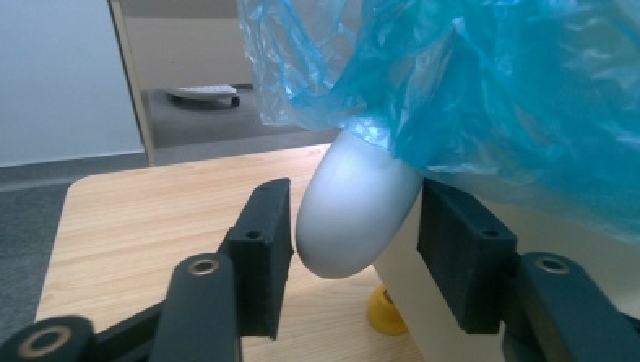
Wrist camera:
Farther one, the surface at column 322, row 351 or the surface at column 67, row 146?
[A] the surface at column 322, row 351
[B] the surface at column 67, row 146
[B] the surface at column 67, row 146
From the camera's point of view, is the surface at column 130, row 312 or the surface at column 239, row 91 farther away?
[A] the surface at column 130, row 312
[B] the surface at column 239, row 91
[B] the surface at column 239, row 91
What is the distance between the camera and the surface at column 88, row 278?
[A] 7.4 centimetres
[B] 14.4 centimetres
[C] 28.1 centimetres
[C] 28.1 centimetres
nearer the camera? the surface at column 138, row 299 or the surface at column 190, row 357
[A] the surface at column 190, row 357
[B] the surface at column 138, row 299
[A] the surface at column 190, row 357
